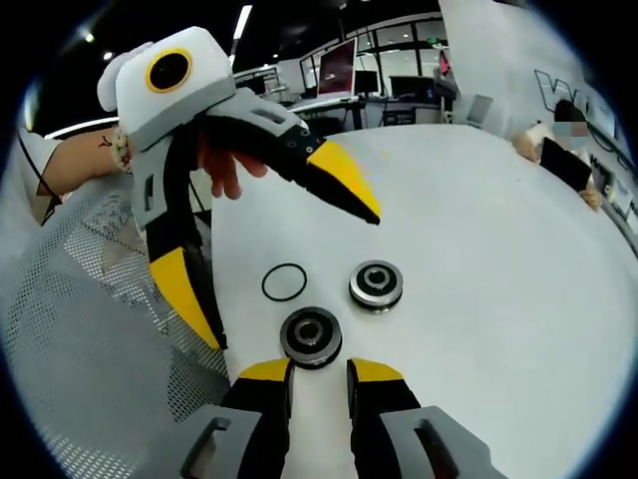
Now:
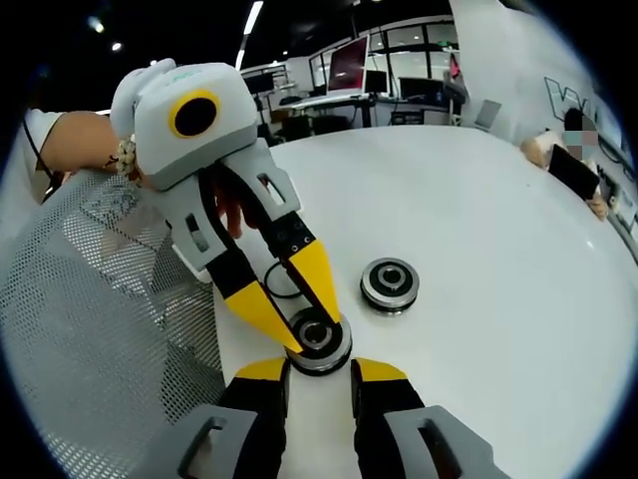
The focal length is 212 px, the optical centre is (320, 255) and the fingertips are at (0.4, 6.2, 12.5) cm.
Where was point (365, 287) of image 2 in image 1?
[352, 289]
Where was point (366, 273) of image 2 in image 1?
[353, 276]
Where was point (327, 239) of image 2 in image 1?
[316, 244]
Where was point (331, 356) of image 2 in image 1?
[323, 351]
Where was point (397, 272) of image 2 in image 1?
[381, 274]
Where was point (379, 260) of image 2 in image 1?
[365, 263]
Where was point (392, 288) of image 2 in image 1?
[377, 288]
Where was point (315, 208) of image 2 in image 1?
[305, 213]
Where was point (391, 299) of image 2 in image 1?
[377, 298]
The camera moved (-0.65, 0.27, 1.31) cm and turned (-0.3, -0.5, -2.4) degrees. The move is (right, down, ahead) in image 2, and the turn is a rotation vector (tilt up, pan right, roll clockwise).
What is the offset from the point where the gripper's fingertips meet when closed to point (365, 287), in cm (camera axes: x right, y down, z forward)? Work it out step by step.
In image 1: (352, 289)
Lens distortion: small
Corrected for the turn = (352, 289) rotated by (0.3, 0.5, 2.4) degrees = (352, 289)
Shift in x = 352 - 365 = -13 px
Pixels from centre = 352 - 320 = 32 px
Depth = (focal length × move right - pixels from centre × move ahead) / shift = (212 × (-0.65) - 32 × 1.31) / (-13) = (-137.8 - 41.92) / (-13) = -179.72 / (-13) = 13.8 cm
Right of the camera = (x - centre x) × depth / focal length = (365 - 320) × 13.8 / 212 = 2.9 cm
Down from the camera = (y - centre y) × depth / focal length = (287 - 255) × 13.8 / 212 = 2.1 cm
From the fingertips = (right, down, depth) - fingertips = (2.9, 2.1, 13.8) - (0.4, 6.2, 12.5) = (2.5, -4.1, 1.3) cm
Would the fingertips close on that exact spot? no
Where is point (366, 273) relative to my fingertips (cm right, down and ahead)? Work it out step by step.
In image 1: (353, 276)
Lens distortion: small
Corrected for the turn = (353, 276) rotated by (0.3, 0.5, 2.4) degrees = (354, 276)
Shift in x = 354 - 366 = -12 px
Pixels from centre = 354 - 320 = 34 px
Depth = (focal length × move right - pixels from centre × move ahead) / shift = (212 × (-0.65) - 34 × 1.31) / (-12) = (-137.8 - 44.54) / (-12) = -182.34 / (-12) = 15.2 cm
Right of the camera = (x - centre x) × depth / focal length = (366 - 320) × 15.2 / 212 = 3.3 cm
Down from the camera = (y - centre y) × depth / focal length = (273 - 255) × 15.2 / 212 = 1.3 cm
From the fingertips = (right, down, depth) - fingertips = (3.3, 1.3, 15.2) - (0.4, 6.2, 12.5) = (2.9, -4.9, 2.7) cm
Would the fingertips close on that exact spot? no
